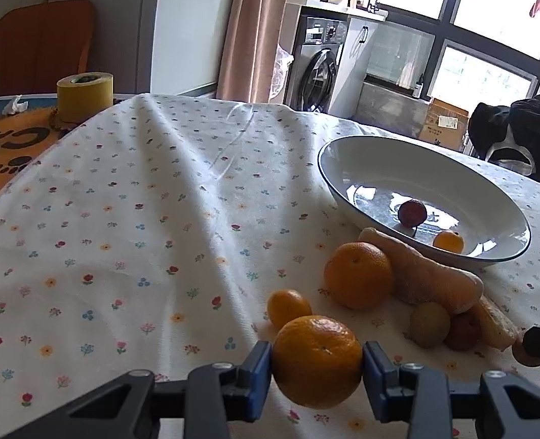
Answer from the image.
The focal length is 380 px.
Depth comparison between the spot at (98, 200) and the spot at (72, 123): which is farther? Reply in plain English.
Answer:
The spot at (72, 123) is further away.
What's the depth to the spot at (308, 25)? Reply in plain English.
Answer:
157.1 cm or so.
depth of the spot at (509, 338)
Reply in plain English.
Answer:
Maybe 19.3 cm.
Where along the depth axis is the spot at (272, 323), counting from the camera? Reply in plain English.
Answer:
21.1 cm, roughly.
What distance is the spot at (28, 159) from the camera at? Reply in plain English.
Answer:
The depth is 35.2 cm.
How far from the spot at (308, 25) is the spot at (36, 325)? Reply in plain English.
Answer:
approx 171.0 cm
